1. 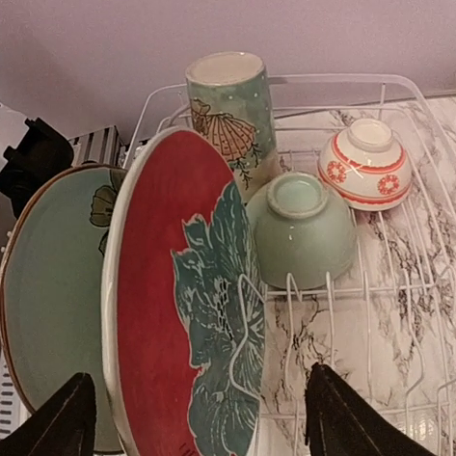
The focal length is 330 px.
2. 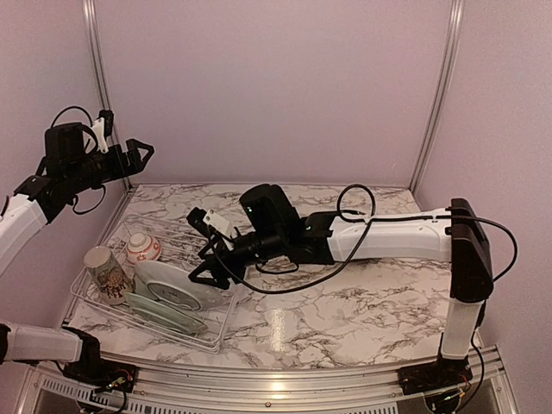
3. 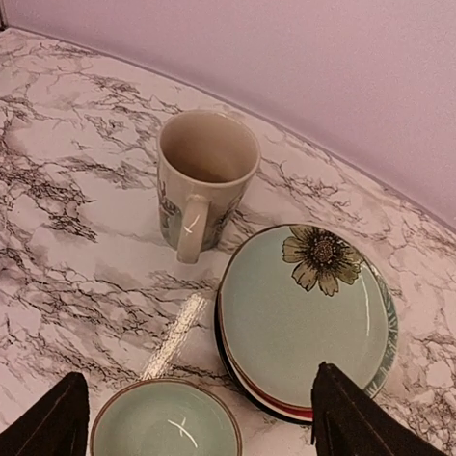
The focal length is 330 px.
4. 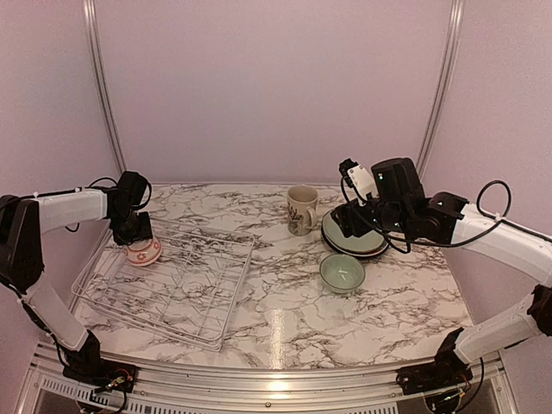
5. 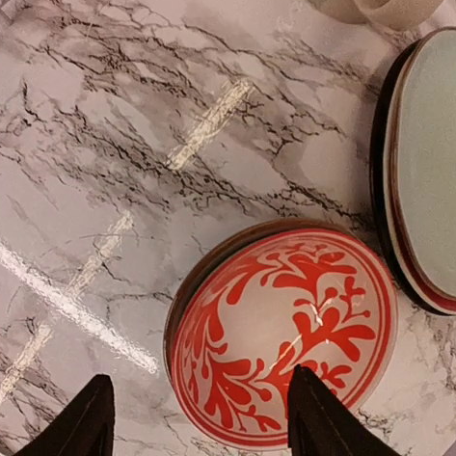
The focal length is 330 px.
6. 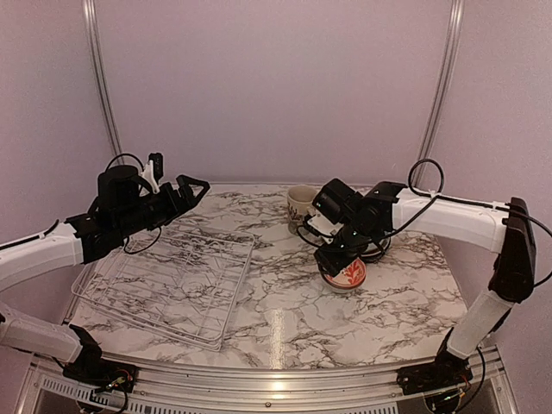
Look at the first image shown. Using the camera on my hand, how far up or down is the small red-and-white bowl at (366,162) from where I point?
up by 1.2 cm
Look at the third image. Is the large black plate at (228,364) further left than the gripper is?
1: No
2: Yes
1
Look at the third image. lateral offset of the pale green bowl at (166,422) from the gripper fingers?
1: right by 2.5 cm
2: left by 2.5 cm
2
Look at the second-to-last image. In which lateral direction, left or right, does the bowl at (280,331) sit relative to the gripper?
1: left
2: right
2
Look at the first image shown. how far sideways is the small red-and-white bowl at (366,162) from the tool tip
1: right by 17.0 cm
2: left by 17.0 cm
1
